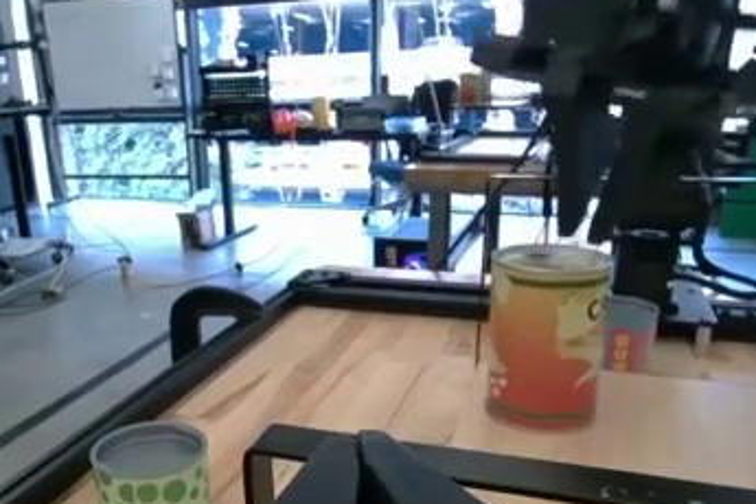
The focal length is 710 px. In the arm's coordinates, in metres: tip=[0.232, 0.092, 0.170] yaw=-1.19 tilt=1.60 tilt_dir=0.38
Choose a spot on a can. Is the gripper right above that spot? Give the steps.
Can: pixel (551, 281)
Where the gripper would land: below the picture
Offset right in the picture ≈ 0.137 m
Offset up in the picture ≈ 0.293 m
Picture right, in the arm's axes = (cos(yaw), sin(yaw)) = (cos(-1.19), sin(-1.19)) = (0.372, -0.928)
Picture up, in the arm's axes = (-sin(yaw), cos(yaw)) = (0.928, 0.372)
Move = offset right × picture right + offset up × picture up = 0.137 × (0.372, -0.928) + 0.293 × (0.928, 0.372) = (0.323, -0.018) m
Target = tip + move = (0.232, 0.092) + (0.323, -0.018) = (0.555, 0.074) m
Length of the move = √(0.323² + (-0.018)²) = 0.324 m
Lined up (within 0.02 m)? 0.324 ≥ 0.02, so no
